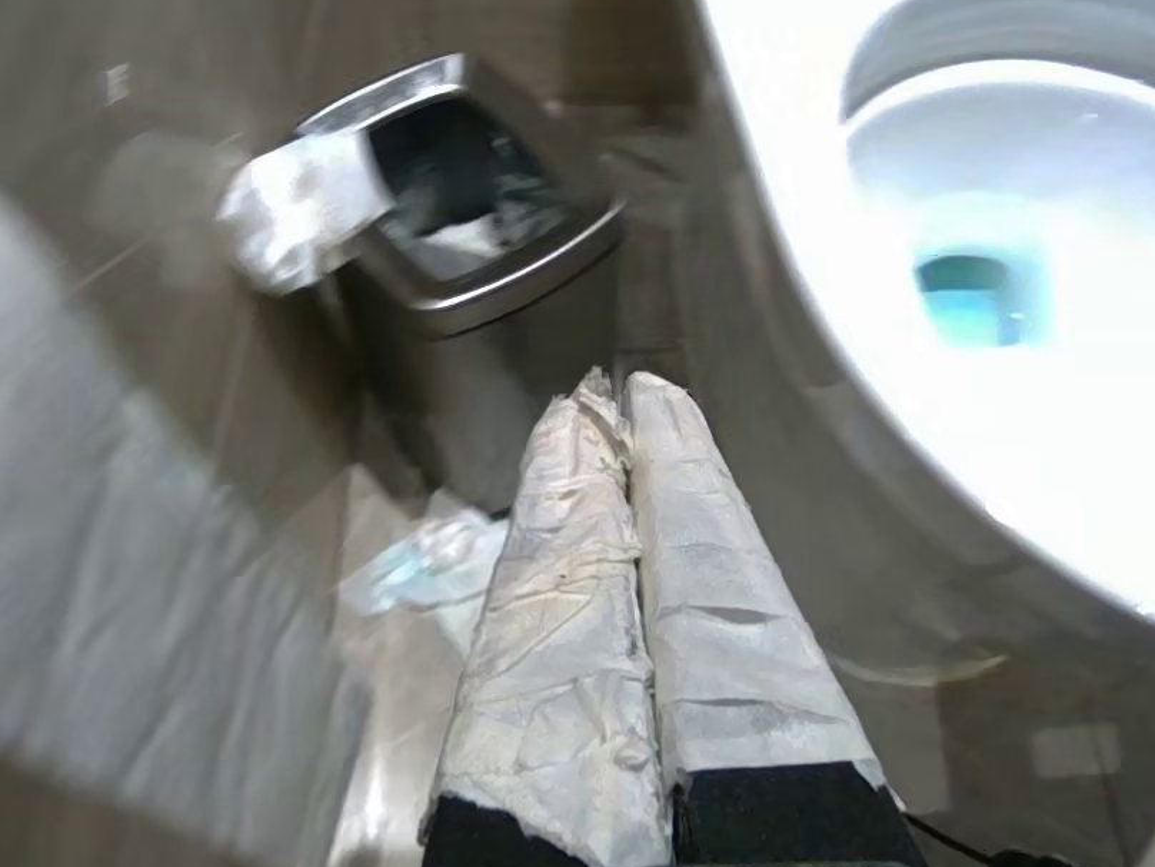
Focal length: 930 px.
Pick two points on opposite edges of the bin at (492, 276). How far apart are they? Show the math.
Physical span ≈ 21.4 cm
Edge pixels: (350, 327), (620, 232)
Span in pixels = √((620 - 350)² + (327 - 232)²) = 286 px
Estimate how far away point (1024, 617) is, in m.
0.420
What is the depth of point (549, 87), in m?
1.109
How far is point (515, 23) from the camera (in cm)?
104.4
